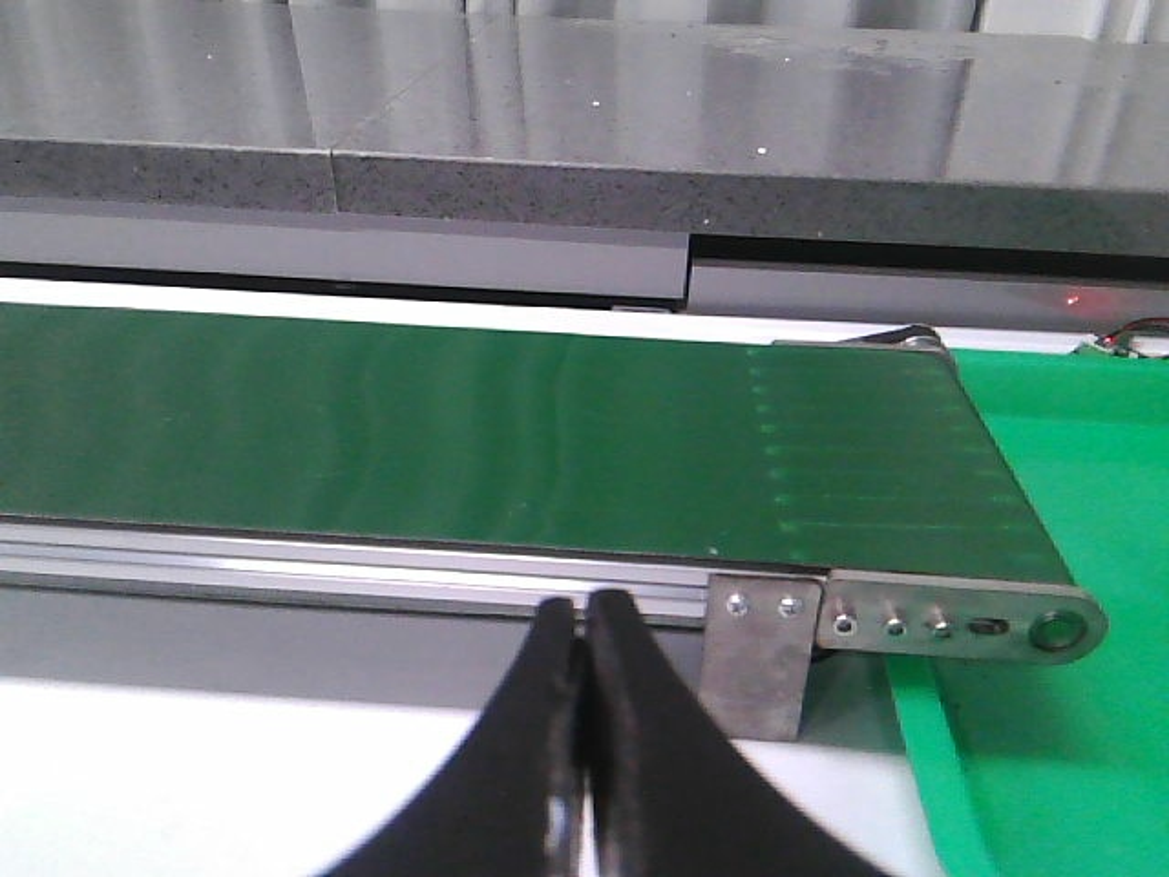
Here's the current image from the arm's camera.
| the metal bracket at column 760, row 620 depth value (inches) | 11 |
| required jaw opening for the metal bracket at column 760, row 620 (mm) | 33 |
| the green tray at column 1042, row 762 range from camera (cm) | 29 |
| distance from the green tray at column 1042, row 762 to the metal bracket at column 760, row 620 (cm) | 11 |
